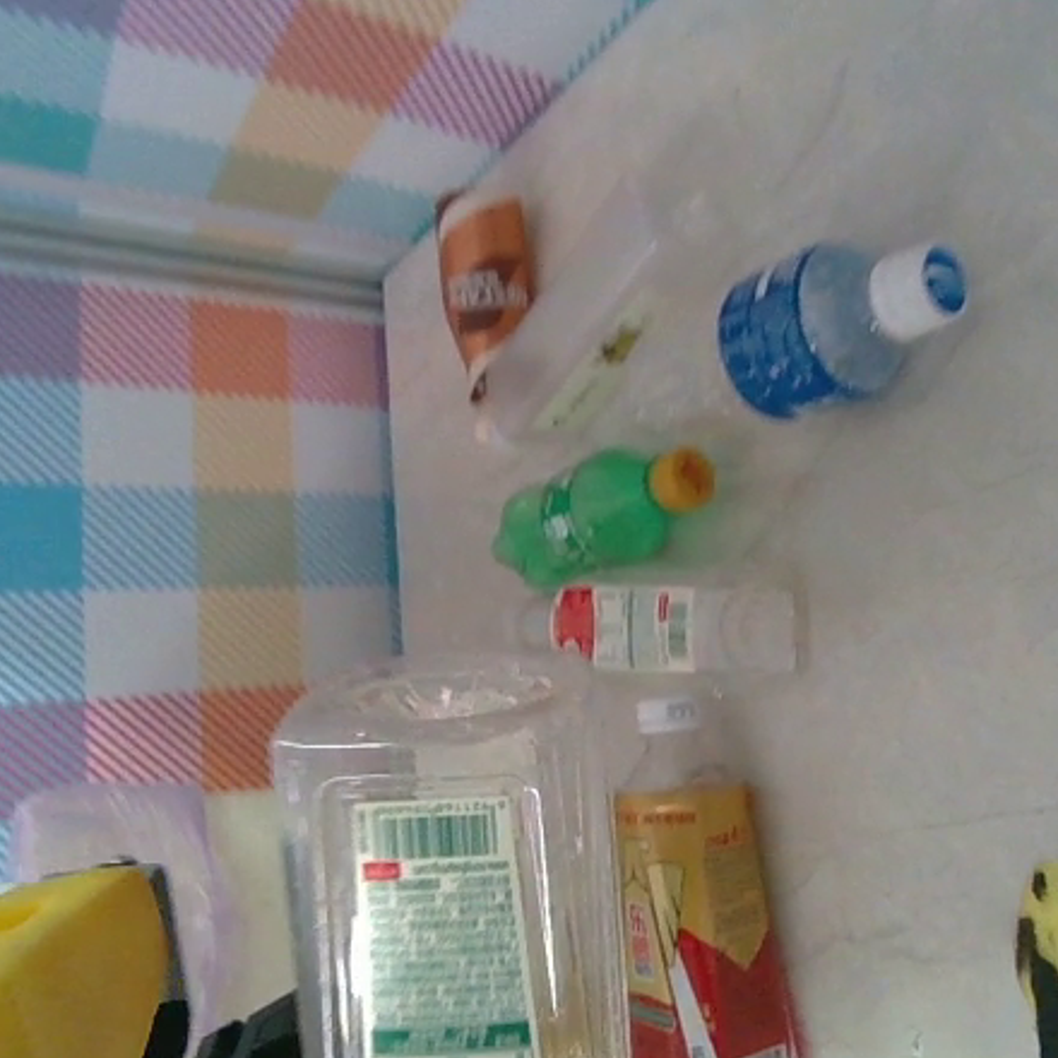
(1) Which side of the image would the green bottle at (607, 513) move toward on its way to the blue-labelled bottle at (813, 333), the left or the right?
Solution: right
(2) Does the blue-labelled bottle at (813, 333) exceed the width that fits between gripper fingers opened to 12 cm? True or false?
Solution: false
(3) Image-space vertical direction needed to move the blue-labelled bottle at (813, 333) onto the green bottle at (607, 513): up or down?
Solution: down
